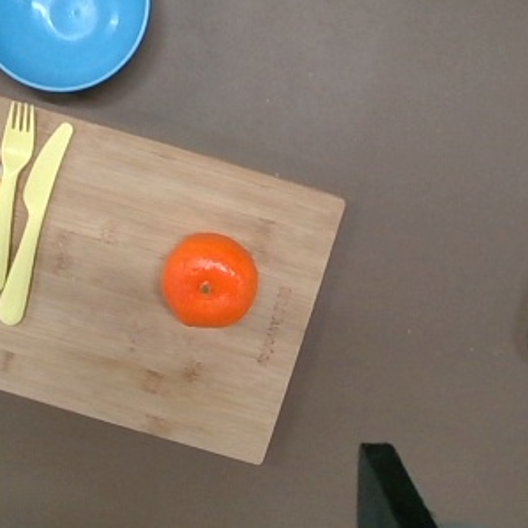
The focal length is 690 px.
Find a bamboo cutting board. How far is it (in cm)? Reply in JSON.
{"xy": [145, 354], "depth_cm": 57.2}
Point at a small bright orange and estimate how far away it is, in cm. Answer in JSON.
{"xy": [209, 278], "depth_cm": 50.8}
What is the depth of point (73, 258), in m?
0.565
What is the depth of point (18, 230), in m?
0.561
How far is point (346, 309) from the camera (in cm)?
58.0
